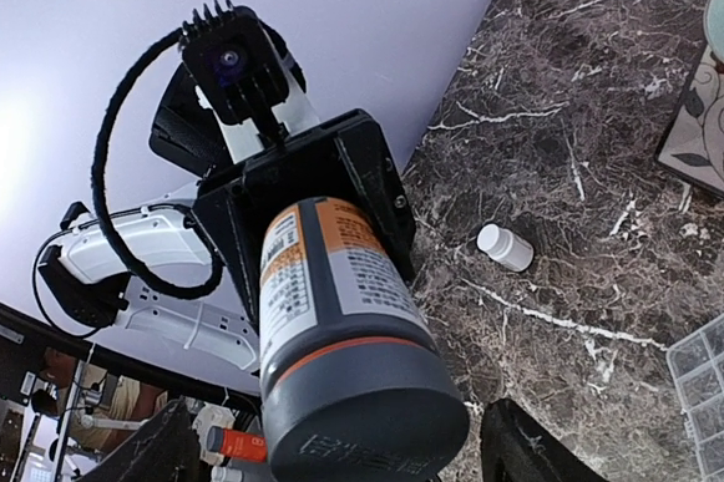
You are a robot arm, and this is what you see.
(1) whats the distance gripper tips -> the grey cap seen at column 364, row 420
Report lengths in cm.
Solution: 1.3 centimeters
